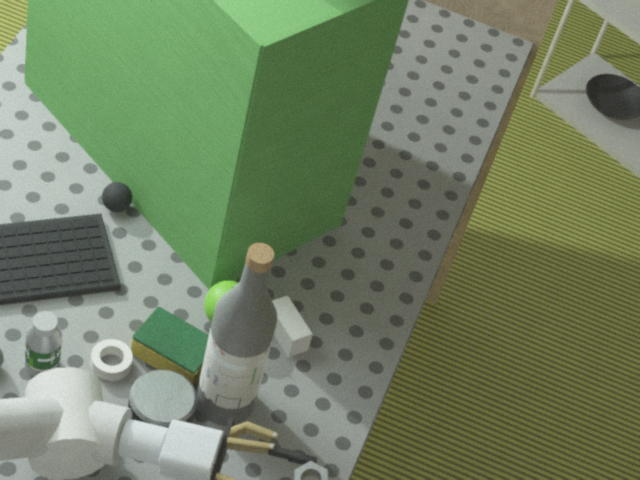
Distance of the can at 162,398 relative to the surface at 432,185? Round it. 0.6 meters
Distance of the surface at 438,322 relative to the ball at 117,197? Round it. 1.1 meters
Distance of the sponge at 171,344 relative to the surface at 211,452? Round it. 0.2 meters
